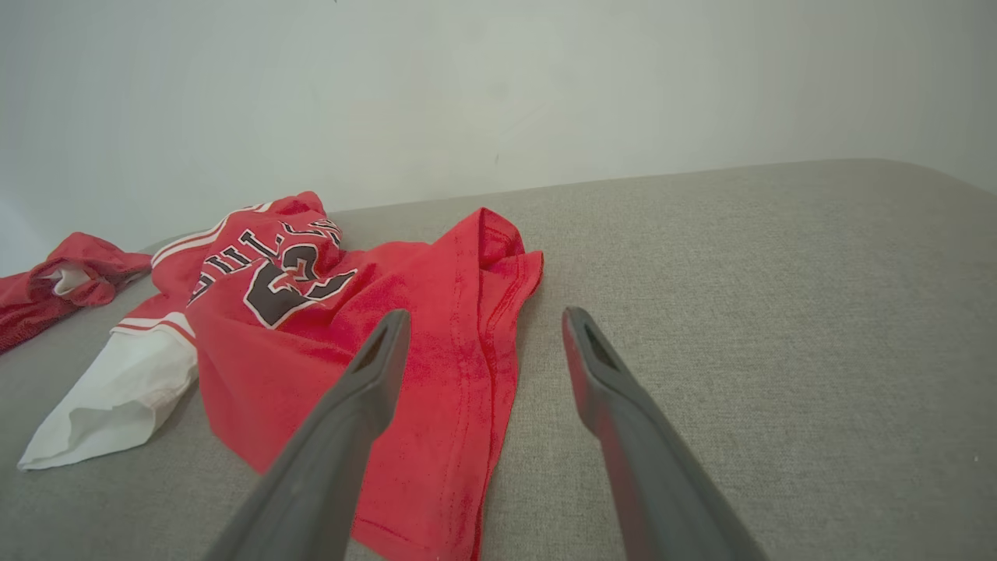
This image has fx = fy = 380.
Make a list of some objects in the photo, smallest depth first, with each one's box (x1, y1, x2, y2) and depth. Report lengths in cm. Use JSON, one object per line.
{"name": "white cloth", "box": [18, 330, 196, 471], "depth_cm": 23.4}
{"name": "red fabric garment", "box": [114, 192, 542, 561], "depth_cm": 23.8}

